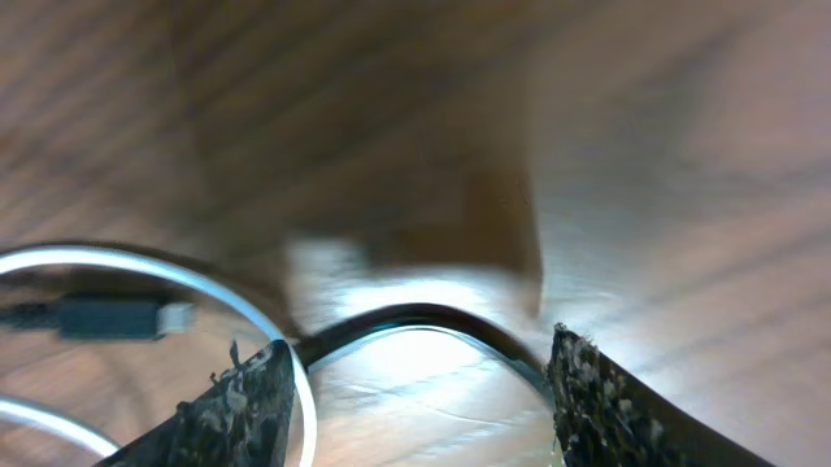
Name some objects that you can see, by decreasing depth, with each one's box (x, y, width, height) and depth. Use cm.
white cable: [0, 396, 119, 61]; 12.0 cm
black usb connector: [0, 294, 193, 46]; 9.9 cm
white cable: [0, 245, 317, 222]; 9.3 cm

